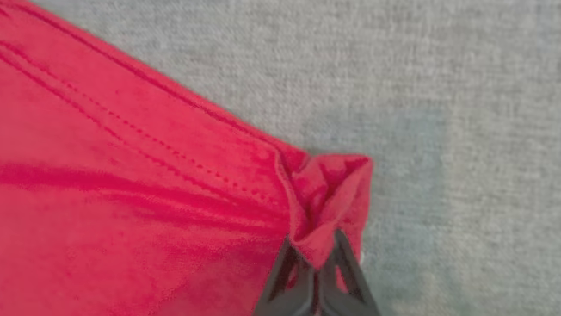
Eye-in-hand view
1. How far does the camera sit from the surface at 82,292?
0.119 metres.
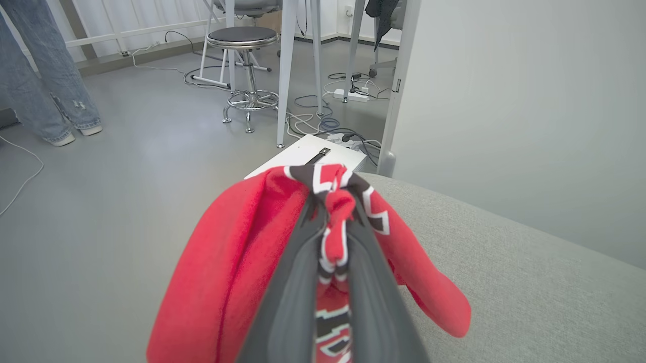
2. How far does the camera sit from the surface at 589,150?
0.442 metres.
